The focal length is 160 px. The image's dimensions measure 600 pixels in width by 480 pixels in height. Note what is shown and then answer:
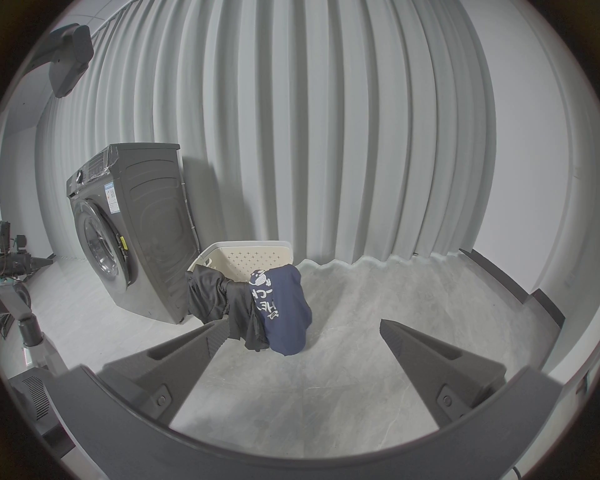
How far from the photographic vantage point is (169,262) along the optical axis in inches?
24.67

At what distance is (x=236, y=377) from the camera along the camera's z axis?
468mm

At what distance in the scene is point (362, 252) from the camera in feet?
3.771

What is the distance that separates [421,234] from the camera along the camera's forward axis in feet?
3.464

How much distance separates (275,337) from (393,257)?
1.057 metres

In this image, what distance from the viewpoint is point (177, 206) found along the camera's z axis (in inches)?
27.02

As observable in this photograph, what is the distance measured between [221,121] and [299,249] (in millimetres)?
889

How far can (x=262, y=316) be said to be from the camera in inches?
19.87

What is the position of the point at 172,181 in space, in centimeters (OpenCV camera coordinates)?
(-61.6, -28.1, 63.3)

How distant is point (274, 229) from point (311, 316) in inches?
23.88

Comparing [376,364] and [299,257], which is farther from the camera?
[299,257]

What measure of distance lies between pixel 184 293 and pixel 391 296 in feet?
3.685

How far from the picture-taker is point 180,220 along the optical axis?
0.711 metres

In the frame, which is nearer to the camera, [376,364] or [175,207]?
[376,364]

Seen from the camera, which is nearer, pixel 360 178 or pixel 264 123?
pixel 264 123

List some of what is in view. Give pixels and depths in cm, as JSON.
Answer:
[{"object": "basket", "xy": [247, 258], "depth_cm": 73.3}, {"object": "black garment", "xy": [218, 300], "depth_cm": 47.8}]

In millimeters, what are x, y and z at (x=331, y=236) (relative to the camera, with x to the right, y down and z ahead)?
(194, -25, 1027)

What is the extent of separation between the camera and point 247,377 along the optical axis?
471 mm
